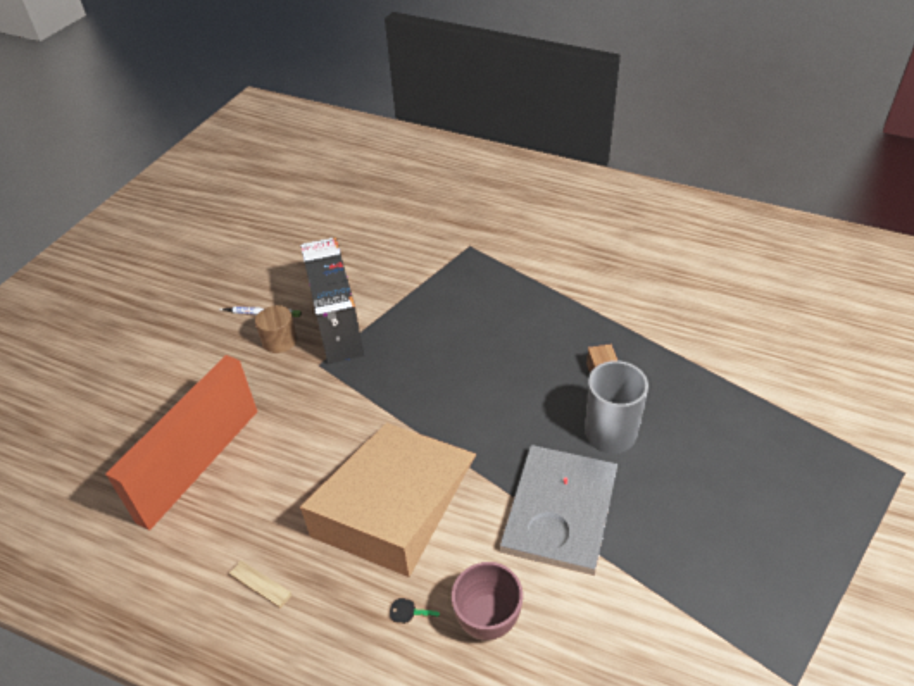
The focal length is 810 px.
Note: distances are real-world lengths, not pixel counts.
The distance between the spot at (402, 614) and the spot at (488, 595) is 0.087 meters.
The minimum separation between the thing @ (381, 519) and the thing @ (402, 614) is 0.023 meters.
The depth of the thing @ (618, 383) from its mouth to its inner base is 0.082 meters.
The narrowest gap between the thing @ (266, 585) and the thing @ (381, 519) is 0.058 meters.
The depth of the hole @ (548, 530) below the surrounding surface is 0.008 meters.
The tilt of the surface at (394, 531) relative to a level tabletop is 19°.
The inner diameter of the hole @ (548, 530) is 0.044 meters.
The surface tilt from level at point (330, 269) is 0°.
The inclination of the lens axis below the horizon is 47°.
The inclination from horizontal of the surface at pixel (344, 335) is 90°.
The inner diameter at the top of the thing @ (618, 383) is 0.059 meters.
